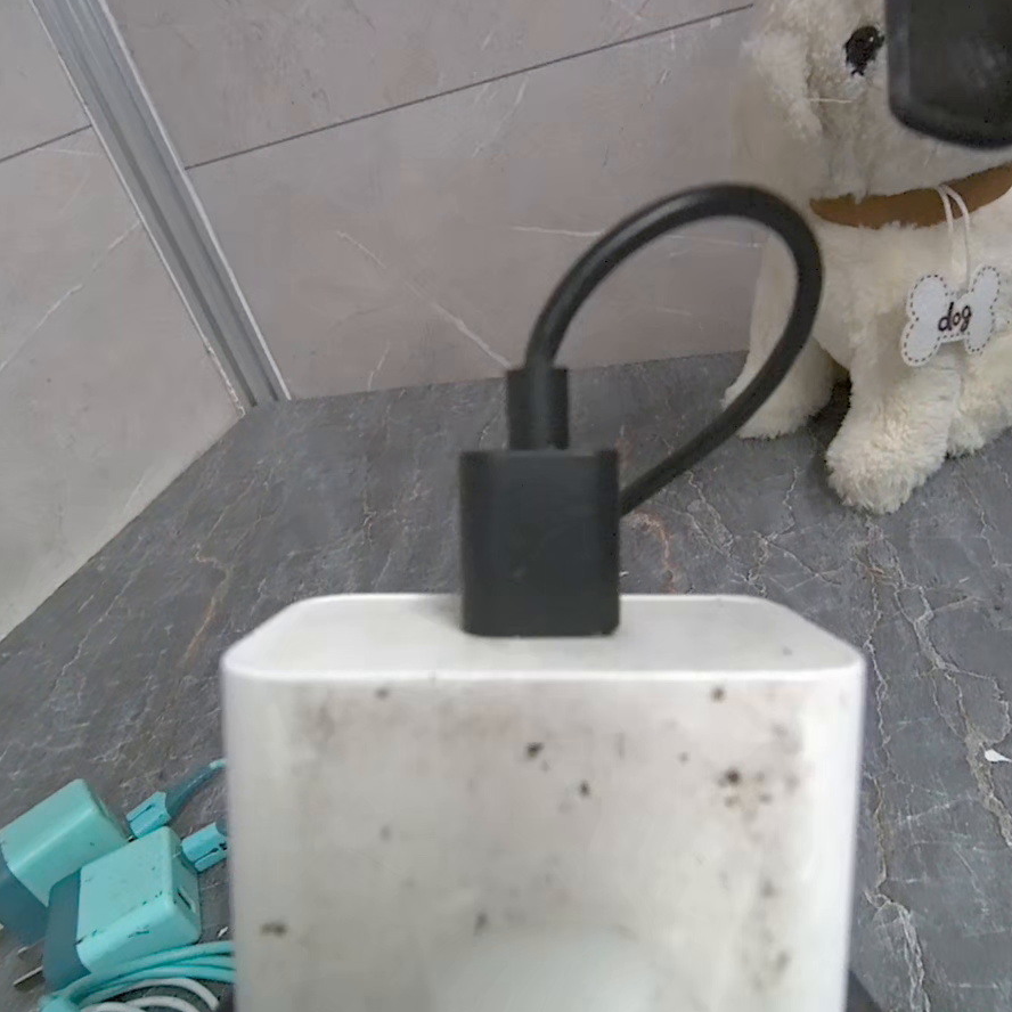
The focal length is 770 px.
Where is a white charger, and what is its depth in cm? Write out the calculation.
Pixel: (541, 850)
Opposite edges: (235, 932), (849, 932)
Apparent size = 849 - 235 = 614 px
True size ≈ 5.1 cm
Depth = focal length * true size / apparent size = 770 * 5.1 / 614 = 6.4 cm
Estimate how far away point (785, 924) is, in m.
0.06
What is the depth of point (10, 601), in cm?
52.9
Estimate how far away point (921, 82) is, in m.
0.09
